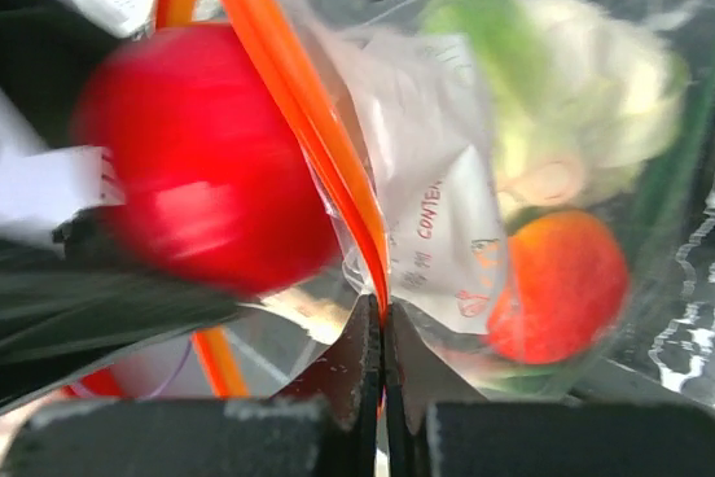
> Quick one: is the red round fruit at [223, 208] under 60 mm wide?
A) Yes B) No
A) Yes
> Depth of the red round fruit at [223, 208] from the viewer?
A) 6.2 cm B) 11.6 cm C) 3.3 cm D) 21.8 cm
B) 11.6 cm
